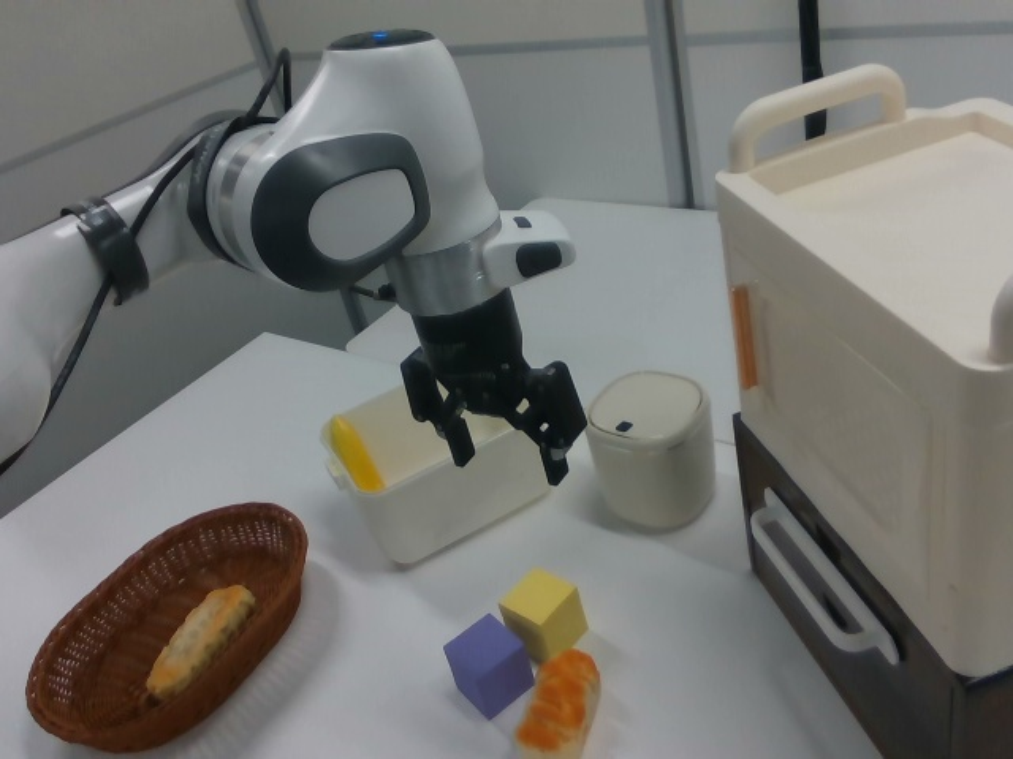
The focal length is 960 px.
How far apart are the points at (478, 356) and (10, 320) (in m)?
0.301
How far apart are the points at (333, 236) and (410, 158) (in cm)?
7.0
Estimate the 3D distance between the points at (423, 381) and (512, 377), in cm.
9.0
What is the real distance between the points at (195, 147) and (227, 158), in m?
0.051
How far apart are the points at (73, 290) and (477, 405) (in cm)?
29.5
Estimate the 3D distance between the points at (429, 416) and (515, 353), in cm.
12.2
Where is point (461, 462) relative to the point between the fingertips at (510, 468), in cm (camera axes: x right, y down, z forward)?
-4.0, -0.4, 1.6
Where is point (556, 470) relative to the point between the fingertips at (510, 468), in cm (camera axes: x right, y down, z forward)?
3.5, -0.2, -3.9
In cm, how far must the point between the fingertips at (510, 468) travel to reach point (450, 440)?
5.4
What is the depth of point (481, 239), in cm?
63.8
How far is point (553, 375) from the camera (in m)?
0.688
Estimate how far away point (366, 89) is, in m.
0.569
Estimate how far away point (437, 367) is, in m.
0.695
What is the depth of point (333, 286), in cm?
58.8
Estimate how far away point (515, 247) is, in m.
0.650
